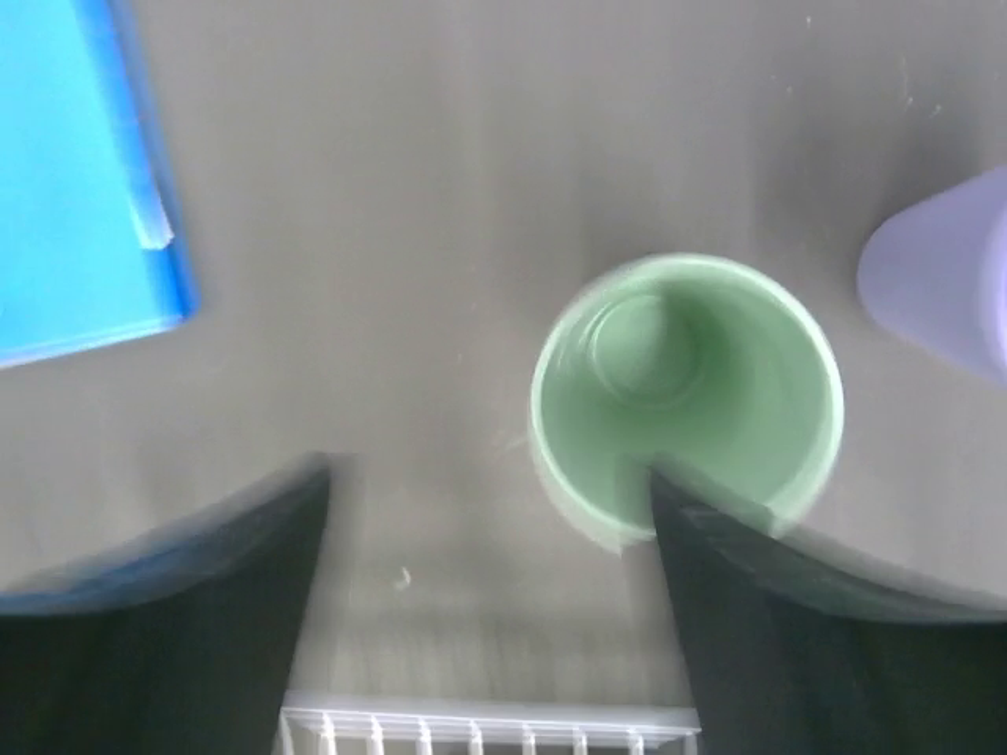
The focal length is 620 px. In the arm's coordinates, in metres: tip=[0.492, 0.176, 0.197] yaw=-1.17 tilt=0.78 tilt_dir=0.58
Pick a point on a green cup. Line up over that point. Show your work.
Green cup: pixel (661, 362)
Where the gripper would land: (552, 387)
Offset right in the image ≈ 0.054 m
Offset up in the image ≈ 0.014 m
Image right, in the arm's axes = (cos(yaw), sin(yaw)) = (cos(-1.17), sin(-1.17)) = (0.390, -0.921)
Image up, in the arm's axes = (-sin(yaw), cos(yaw)) = (0.921, 0.390)
Move = offset right * image right + offset up * image up = 0.054 * (0.390, -0.921) + 0.014 * (0.921, 0.390) = (0.034, -0.044) m
New position = tip + move = (0.492, 0.176) + (0.034, -0.044) = (0.526, 0.132) m
Distance to move = sqrt(0.034^2 + (-0.044)^2) = 0.056 m
Already lined up (within 0.02 m)? 0.056 >= 0.02, so no
